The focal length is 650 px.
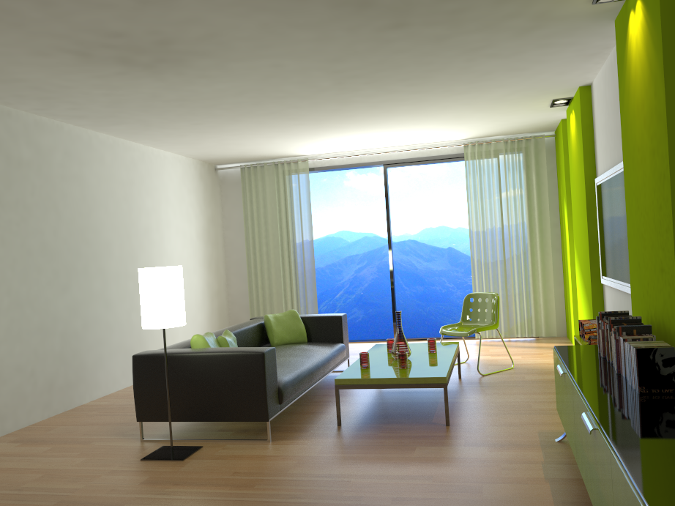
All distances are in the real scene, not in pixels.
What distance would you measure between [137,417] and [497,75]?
3.89 m

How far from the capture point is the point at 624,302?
4.97 m

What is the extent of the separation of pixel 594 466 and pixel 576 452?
25.0 inches

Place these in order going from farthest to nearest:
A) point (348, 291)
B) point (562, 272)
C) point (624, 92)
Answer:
point (348, 291) → point (562, 272) → point (624, 92)

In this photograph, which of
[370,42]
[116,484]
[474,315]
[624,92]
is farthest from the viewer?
[474,315]

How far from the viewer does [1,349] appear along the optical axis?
5116 millimetres

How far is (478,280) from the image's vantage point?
333 inches

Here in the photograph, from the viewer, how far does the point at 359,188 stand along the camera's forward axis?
49.5ft

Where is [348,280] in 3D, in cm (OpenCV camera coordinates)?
(25, 65, 1509)

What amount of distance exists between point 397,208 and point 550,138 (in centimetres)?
680

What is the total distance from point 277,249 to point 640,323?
622 cm

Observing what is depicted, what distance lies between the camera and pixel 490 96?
6.10m

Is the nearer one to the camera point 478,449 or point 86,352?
point 478,449

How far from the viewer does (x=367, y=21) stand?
12.8ft

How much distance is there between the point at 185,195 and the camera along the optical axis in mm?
8367

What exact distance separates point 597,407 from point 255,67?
10.9ft

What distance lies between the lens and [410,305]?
15004 mm

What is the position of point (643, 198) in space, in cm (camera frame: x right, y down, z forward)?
(174, -31, 369)

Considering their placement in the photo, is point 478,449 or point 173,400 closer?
point 478,449

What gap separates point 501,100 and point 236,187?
4368 millimetres

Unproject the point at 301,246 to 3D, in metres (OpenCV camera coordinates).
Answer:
(-0.50, -0.09, 9.07)

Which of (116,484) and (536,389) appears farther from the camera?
(536,389)

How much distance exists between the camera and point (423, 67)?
16.3ft
